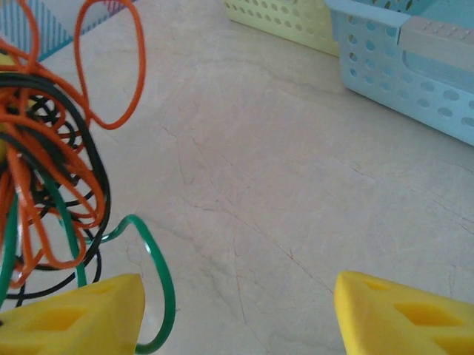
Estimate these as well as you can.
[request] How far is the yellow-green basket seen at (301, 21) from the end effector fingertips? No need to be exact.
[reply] 27 cm.
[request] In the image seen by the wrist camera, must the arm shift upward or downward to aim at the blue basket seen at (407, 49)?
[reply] Looks like up.
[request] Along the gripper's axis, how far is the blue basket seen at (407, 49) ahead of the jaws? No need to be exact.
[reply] Roughly 11 cm ahead of the tips.
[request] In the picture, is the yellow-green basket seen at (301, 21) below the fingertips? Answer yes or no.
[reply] No.
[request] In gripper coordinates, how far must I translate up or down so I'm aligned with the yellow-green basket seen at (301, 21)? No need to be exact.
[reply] Shift 9 cm up.
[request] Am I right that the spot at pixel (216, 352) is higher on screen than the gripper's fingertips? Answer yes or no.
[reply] No.
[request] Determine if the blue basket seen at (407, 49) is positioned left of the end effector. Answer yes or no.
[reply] No.
